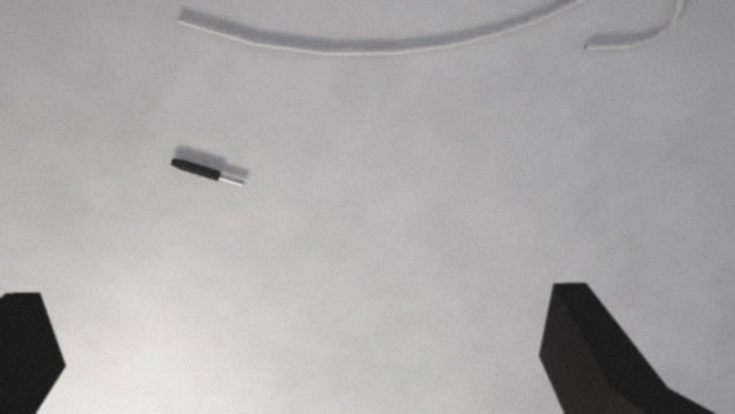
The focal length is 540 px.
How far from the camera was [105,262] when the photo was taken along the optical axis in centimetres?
42.6

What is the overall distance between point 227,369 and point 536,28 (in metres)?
0.383

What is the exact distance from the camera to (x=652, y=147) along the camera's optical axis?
38.1cm

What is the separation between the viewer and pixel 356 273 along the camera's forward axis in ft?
1.429

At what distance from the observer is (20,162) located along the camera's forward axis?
37.9cm

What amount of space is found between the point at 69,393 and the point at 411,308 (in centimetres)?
33.4

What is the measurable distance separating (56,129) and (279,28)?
171 millimetres

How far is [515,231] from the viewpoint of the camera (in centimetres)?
41.7

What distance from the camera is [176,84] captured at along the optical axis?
0.352 metres

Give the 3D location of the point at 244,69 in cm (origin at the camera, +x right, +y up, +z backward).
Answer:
(-8.0, 8.9, -34.7)

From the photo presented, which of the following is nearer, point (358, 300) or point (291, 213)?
point (291, 213)

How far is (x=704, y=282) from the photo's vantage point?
0.446 m

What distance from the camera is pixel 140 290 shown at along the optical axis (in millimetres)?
442

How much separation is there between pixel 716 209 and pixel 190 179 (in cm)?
39.5

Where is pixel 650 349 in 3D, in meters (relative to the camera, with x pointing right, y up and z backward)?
(0.257, -0.129, -0.486)

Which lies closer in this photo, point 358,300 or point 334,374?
point 358,300

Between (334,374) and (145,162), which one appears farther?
(334,374)
